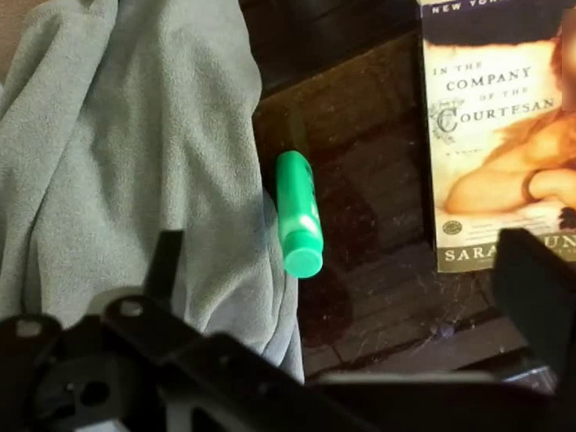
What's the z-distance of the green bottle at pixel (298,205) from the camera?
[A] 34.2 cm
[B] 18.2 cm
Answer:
[A]
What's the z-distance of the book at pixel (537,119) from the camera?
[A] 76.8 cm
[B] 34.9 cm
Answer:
[B]
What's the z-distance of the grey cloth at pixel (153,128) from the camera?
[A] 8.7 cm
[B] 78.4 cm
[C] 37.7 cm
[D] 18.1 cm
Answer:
[C]
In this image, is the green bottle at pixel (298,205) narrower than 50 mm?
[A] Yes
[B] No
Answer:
[A]
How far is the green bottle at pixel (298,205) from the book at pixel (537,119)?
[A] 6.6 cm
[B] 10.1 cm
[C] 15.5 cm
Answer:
[C]
